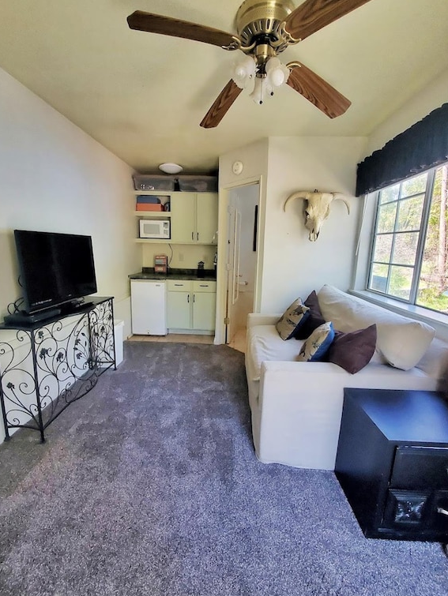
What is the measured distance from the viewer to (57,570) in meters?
1.10

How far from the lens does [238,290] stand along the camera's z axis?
4.65 metres

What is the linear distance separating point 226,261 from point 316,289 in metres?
1.21

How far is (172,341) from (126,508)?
2.55 meters

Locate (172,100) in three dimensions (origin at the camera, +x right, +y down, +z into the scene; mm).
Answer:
(-398, -1515, 2060)

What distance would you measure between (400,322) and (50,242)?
2.46 m

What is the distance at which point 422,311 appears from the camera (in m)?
2.07

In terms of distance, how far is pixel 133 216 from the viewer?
3.98 meters

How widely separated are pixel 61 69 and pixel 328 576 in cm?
306

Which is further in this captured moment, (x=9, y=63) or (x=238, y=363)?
(x=238, y=363)

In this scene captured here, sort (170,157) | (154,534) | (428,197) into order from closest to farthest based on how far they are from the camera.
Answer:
(154,534)
(428,197)
(170,157)

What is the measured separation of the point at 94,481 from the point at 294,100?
2925mm

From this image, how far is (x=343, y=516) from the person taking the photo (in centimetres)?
140

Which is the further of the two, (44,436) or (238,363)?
(238,363)

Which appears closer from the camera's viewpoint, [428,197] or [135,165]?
[428,197]

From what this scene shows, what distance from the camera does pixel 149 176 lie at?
13.0 ft

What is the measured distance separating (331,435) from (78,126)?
3.34m

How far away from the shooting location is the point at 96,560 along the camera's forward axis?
3.76ft

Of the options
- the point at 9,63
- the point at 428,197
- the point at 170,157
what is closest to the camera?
the point at 9,63

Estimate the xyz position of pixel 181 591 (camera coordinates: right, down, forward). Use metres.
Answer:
(-0.17, 1.15, 1.05)

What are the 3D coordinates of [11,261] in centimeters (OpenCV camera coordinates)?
(-148, -25, 184)

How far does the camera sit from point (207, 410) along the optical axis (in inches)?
87.9

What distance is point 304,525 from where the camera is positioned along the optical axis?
1339 millimetres
